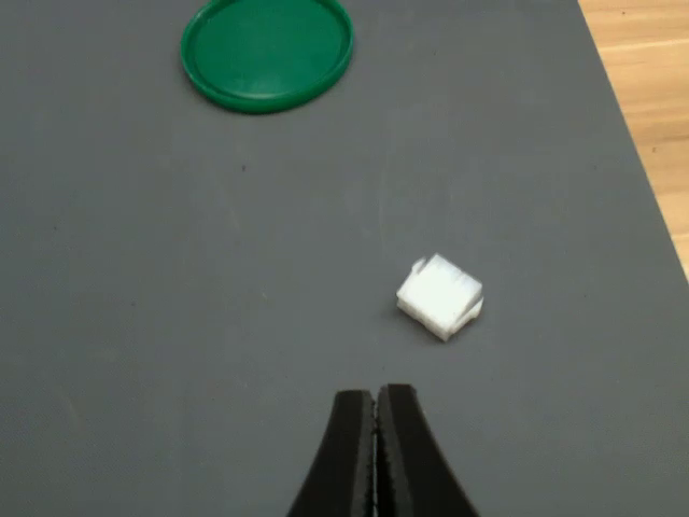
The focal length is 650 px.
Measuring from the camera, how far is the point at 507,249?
27.3 cm

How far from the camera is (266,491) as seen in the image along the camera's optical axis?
0.758 ft

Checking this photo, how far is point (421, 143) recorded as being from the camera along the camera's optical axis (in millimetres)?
304

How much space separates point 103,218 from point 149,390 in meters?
0.087

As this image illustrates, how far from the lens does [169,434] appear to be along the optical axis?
0.244 m

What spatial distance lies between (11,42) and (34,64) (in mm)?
25

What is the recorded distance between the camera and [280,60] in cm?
33.2

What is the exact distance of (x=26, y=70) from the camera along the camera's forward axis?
1.134 ft

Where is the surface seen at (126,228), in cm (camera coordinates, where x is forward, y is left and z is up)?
(29.1, 9.7, 1.3)

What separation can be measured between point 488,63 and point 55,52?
0.744ft

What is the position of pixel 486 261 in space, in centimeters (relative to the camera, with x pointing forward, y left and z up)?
(27.1, -5.8, -0.1)

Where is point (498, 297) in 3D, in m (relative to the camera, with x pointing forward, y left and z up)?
(0.262, -0.062, -0.016)

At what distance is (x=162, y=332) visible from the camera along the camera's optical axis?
26.5 cm

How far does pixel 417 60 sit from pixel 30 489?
0.253 metres

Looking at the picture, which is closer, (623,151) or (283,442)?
(283,442)

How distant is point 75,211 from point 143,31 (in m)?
0.117

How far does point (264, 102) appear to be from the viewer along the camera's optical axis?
0.316 meters

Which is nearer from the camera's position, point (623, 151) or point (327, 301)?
point (327, 301)

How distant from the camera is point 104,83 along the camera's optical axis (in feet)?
1.107

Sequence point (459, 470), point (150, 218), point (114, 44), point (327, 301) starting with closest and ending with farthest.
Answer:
point (459, 470) → point (327, 301) → point (150, 218) → point (114, 44)

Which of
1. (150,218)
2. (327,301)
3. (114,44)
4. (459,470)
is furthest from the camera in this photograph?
(114,44)

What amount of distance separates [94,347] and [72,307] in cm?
2.2

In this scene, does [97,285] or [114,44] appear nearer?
[97,285]
